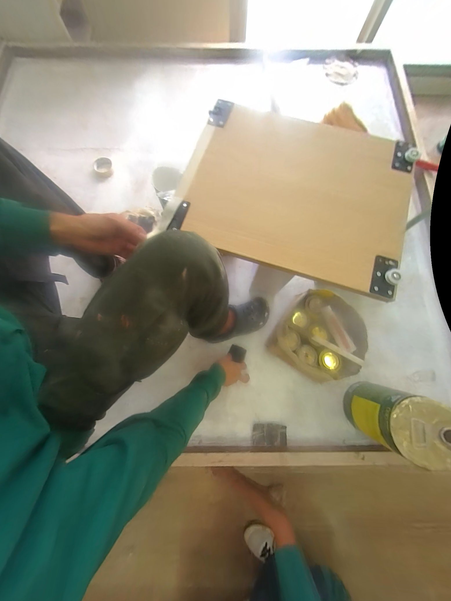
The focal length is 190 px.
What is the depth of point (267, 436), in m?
0.640
